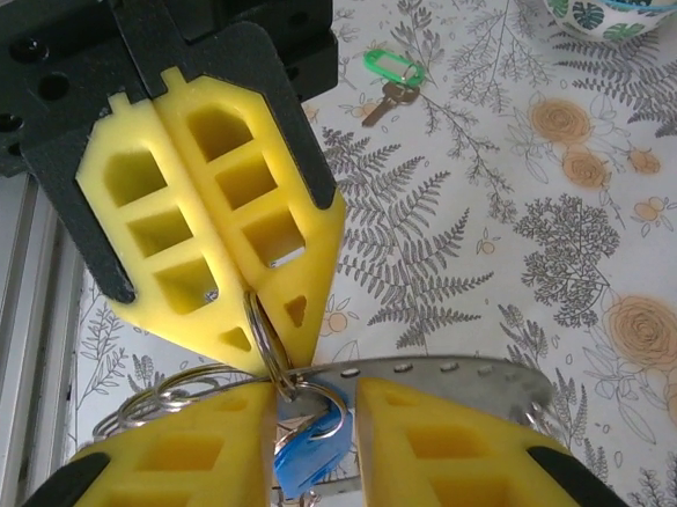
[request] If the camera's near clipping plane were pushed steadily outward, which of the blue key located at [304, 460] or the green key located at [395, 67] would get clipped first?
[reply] The blue key
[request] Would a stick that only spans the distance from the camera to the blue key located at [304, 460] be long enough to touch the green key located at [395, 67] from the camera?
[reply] No
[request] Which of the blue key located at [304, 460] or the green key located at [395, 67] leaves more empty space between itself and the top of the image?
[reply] The blue key
